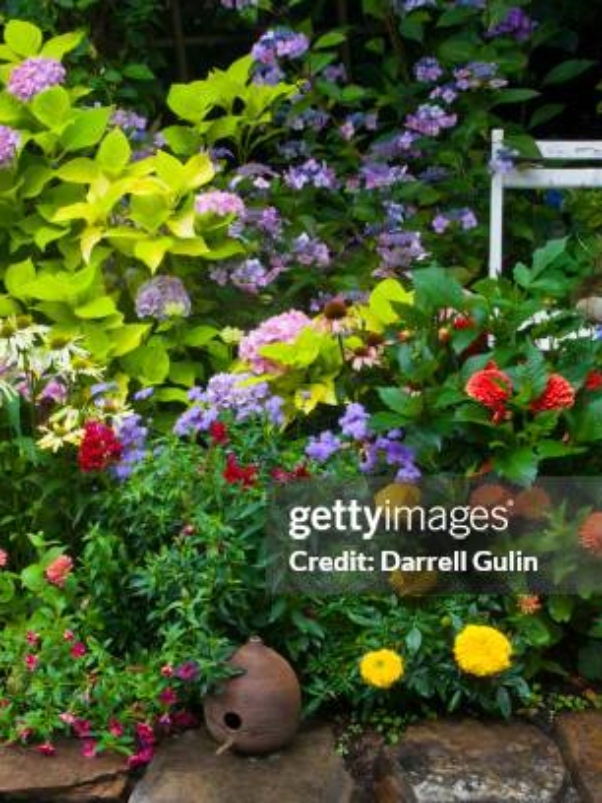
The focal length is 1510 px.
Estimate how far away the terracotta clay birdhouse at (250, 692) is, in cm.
288.3
